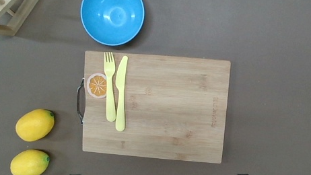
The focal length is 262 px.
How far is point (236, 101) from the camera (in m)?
0.60
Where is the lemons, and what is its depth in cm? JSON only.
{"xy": [35, 124], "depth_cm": 57.4}
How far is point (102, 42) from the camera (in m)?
0.55
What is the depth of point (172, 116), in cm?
59.2
